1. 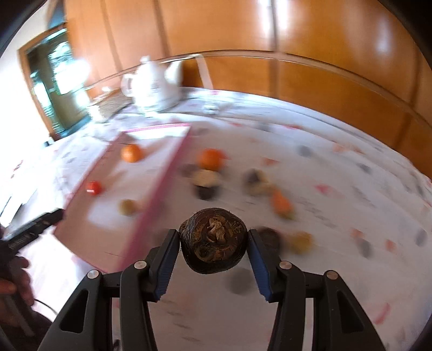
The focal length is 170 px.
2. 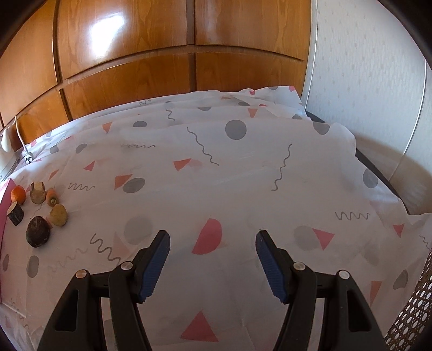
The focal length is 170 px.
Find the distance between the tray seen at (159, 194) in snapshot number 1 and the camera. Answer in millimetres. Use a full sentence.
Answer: The camera sees the tray seen at (159, 194) in snapshot number 1 at a depth of 223mm.
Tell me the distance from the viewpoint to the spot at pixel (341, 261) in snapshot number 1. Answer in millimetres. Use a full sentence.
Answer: The distance from the camera to the spot at pixel (341, 261) in snapshot number 1 comes out to 142mm.
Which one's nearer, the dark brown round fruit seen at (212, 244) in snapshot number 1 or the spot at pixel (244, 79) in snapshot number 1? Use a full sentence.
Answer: The nearer to the camera, of the dark brown round fruit seen at (212, 244) in snapshot number 1 and the spot at pixel (244, 79) in snapshot number 1, is the dark brown round fruit seen at (212, 244) in snapshot number 1.
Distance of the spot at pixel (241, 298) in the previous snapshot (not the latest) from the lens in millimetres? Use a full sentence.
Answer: Seen from the camera, the spot at pixel (241, 298) in the previous snapshot (not the latest) lies at a depth of 135mm.
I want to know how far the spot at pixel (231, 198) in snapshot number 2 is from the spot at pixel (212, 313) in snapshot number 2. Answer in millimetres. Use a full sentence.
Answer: The distance of the spot at pixel (231, 198) in snapshot number 2 from the spot at pixel (212, 313) in snapshot number 2 is about 114mm.
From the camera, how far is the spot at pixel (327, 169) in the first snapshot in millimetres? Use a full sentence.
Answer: Relative to the camera, the spot at pixel (327, 169) in the first snapshot sits at a depth of 246mm.
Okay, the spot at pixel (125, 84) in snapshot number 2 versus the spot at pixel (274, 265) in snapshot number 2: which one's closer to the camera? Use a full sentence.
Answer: Between the spot at pixel (125, 84) in snapshot number 2 and the spot at pixel (274, 265) in snapshot number 2, the one closer to the camera is the spot at pixel (274, 265) in snapshot number 2.
